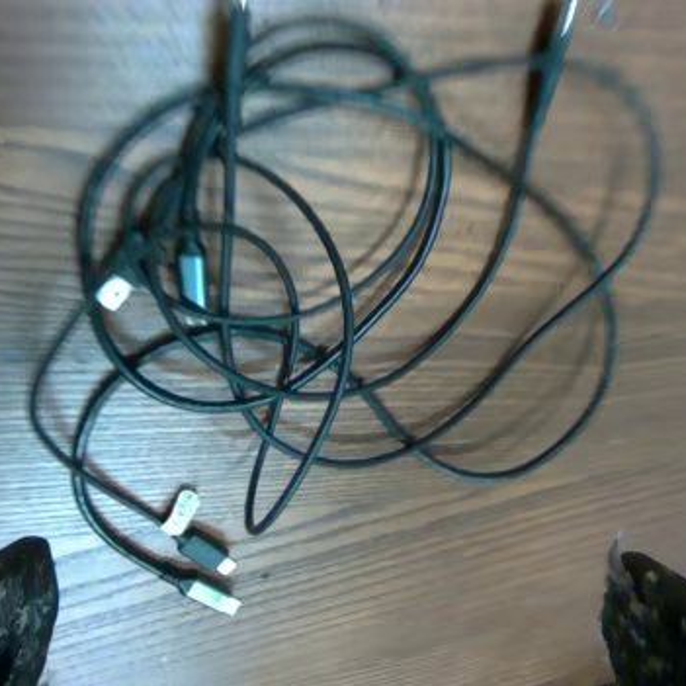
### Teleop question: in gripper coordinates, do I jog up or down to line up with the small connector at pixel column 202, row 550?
It's down in the gripper's frame.

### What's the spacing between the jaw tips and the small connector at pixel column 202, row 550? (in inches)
About 8.3 in straight-line.

